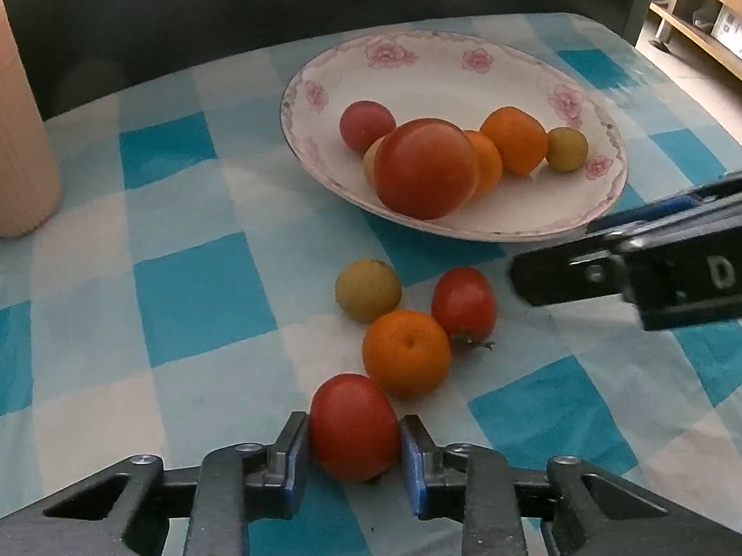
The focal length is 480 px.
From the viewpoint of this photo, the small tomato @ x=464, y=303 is 17.6 cm away.
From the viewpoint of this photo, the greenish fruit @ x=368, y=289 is 18.4 cm away.
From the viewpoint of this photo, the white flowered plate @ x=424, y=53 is 27.4 cm away.
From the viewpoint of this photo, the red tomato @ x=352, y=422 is 13.6 cm away.
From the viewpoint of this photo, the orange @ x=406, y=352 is 16.2 cm away.
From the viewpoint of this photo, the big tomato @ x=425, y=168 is 17.5 cm away.
